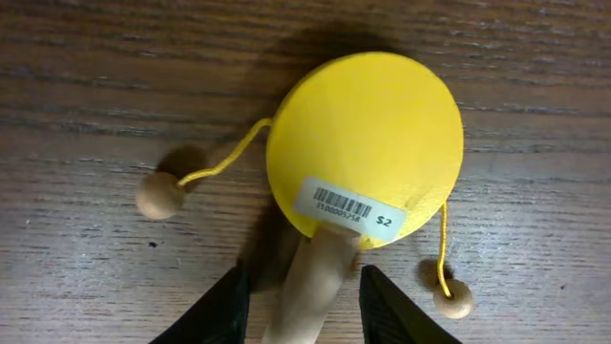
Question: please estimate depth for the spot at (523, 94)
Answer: about 3.3 inches

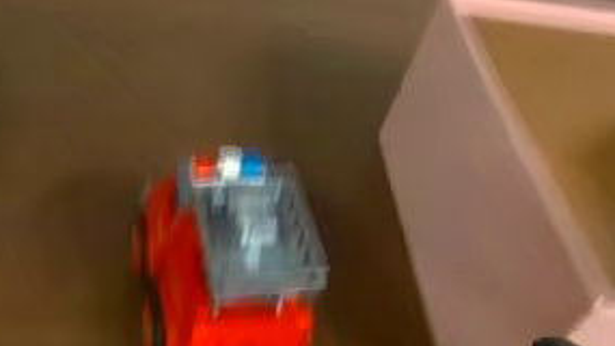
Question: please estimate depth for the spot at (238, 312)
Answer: about 9.8 inches

